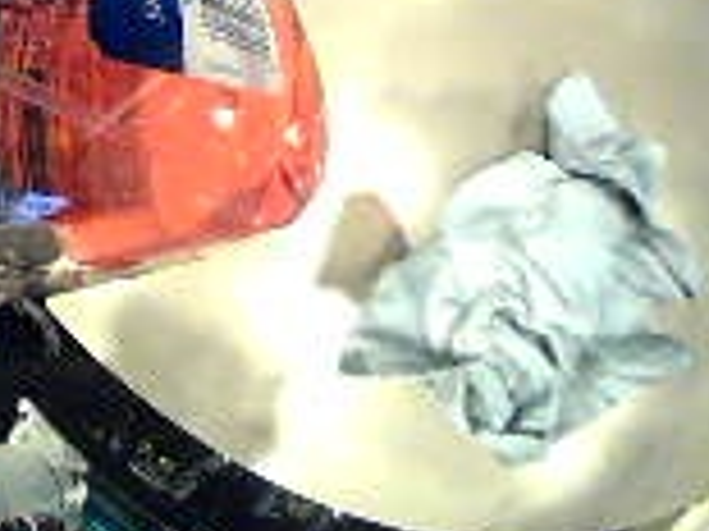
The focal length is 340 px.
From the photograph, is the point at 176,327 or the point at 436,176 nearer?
the point at 436,176

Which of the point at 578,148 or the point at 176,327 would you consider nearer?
the point at 578,148

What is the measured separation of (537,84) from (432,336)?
26.1 cm

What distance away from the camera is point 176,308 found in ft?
1.206

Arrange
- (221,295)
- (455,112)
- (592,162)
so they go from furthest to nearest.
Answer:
(221,295) > (455,112) > (592,162)

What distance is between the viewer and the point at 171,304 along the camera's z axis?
36.8 centimetres

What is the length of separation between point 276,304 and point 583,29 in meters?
0.445

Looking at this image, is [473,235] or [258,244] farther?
[258,244]

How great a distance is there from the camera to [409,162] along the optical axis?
0.331 metres

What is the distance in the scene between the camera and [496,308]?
268 mm

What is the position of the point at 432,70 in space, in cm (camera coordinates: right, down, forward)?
(9.0, -19.4, 32.4)

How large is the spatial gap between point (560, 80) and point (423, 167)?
17.5cm

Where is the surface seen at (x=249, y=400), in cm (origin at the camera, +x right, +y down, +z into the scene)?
(-9.6, 14.2, 35.4)

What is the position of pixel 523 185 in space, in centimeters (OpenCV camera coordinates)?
(14.1, -5.4, 27.6)

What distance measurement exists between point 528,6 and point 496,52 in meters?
0.081

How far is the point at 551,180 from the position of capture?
0.885ft

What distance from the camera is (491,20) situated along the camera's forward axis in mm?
313

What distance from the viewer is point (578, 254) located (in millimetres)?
274

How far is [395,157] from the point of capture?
1.090 feet

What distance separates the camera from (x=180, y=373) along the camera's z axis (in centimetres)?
36.6

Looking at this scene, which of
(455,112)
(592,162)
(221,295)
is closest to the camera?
(592,162)

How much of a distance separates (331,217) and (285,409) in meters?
0.194

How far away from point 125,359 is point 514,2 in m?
0.619
